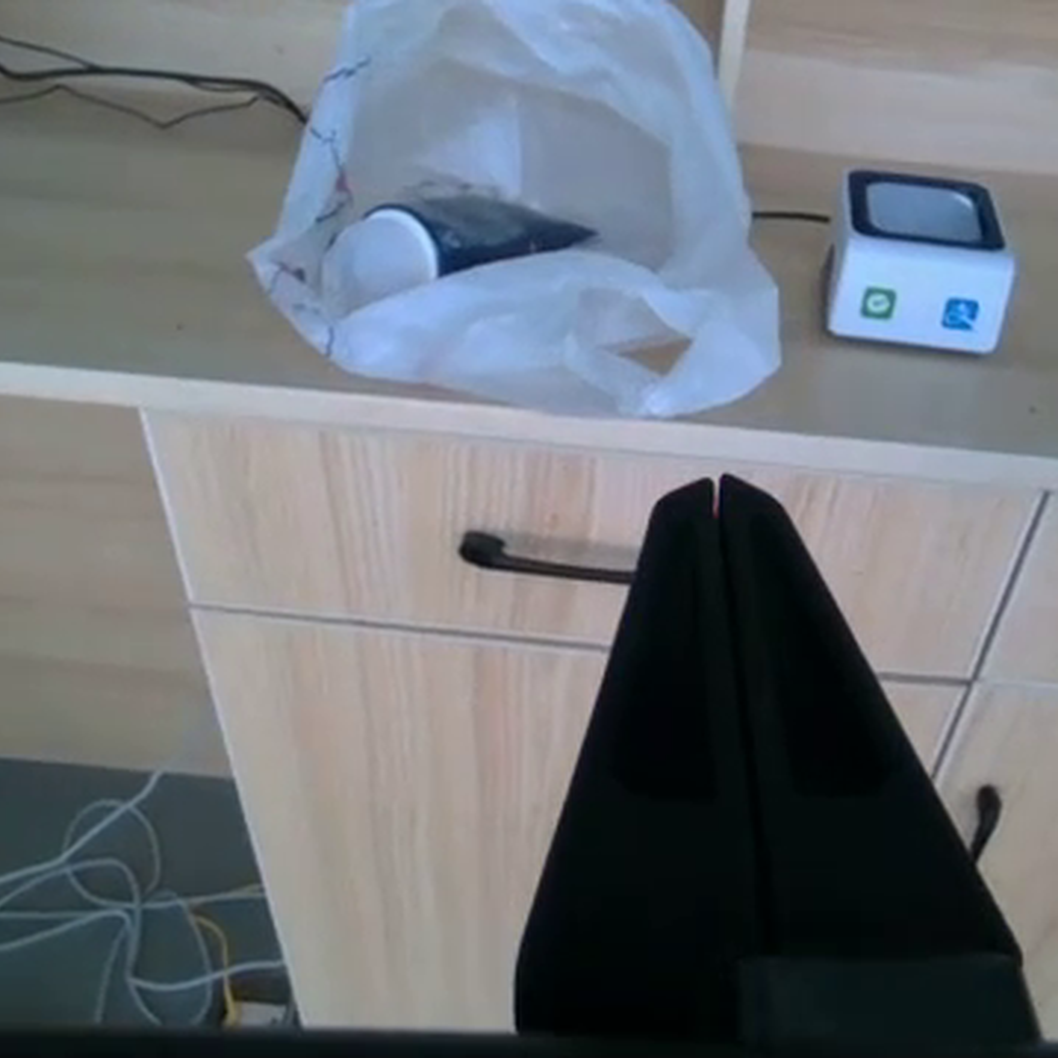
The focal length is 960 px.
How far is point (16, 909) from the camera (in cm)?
126.1
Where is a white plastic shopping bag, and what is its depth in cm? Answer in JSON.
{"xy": [540, 104], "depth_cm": 63.0}
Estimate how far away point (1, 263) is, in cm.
52.4
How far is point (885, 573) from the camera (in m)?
0.502
